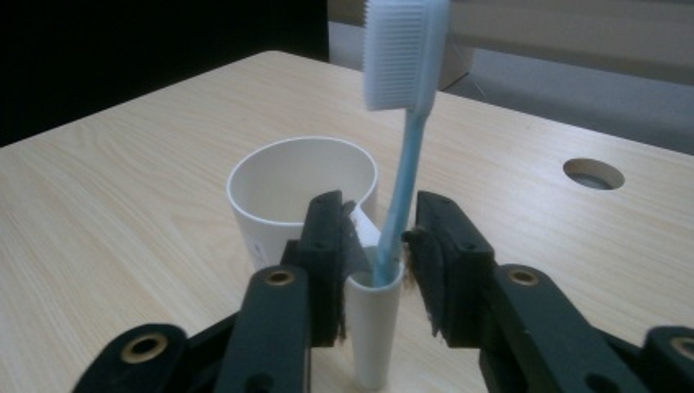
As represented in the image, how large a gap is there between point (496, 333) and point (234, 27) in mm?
996

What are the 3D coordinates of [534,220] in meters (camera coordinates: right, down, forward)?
(0.148, 0.019, 0.279)

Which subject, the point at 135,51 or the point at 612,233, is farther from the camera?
the point at 135,51

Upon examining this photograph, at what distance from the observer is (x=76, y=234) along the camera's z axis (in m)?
0.295

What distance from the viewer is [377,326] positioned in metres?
0.128

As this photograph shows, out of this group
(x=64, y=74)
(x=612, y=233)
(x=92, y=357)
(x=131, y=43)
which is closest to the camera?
(x=92, y=357)

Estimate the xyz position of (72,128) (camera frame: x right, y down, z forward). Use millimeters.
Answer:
(-342, -85, 441)

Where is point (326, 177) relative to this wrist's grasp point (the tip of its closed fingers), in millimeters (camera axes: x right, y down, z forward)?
(-21, -18, 101)

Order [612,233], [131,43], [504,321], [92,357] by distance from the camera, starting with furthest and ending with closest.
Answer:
1. [131,43]
2. [612,233]
3. [92,357]
4. [504,321]

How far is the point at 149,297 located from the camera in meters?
0.244

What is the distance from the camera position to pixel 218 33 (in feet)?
2.814

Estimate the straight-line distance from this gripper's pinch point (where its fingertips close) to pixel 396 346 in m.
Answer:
0.127

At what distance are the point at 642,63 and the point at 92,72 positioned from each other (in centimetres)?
154.9

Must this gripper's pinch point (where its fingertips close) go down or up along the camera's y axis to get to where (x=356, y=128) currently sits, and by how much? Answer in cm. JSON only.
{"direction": "up", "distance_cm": 8.3}

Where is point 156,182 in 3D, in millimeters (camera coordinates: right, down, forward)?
(-185, -13, 344)

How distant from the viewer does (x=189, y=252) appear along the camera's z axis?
27.3 centimetres

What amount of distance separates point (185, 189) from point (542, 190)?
1.055 feet

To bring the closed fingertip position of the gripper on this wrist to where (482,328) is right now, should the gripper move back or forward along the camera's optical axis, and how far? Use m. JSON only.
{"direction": "back", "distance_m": 0.039}

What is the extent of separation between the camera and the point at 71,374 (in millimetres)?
206

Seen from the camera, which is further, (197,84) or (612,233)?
(197,84)

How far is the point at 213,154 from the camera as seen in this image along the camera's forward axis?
0.378 metres

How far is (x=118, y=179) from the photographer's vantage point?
0.353m

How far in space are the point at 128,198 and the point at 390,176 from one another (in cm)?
24.4

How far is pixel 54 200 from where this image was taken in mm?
332

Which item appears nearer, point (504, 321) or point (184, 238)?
point (504, 321)

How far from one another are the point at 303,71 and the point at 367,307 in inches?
19.48

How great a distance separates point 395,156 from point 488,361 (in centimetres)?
29.6
